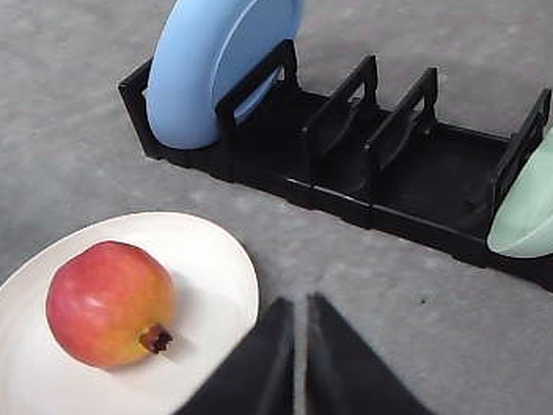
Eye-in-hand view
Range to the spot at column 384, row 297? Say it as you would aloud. Forty-eight centimetres.
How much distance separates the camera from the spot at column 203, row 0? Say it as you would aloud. Forty-eight centimetres.
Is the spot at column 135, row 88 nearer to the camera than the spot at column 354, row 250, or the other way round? The spot at column 354, row 250.
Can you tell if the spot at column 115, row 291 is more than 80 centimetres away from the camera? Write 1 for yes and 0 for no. 0
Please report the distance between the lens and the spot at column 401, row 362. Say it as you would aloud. Forty-five centimetres.
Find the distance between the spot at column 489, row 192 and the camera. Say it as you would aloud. Forty-seven centimetres.
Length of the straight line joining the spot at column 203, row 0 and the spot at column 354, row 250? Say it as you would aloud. Twenty-one centimetres.
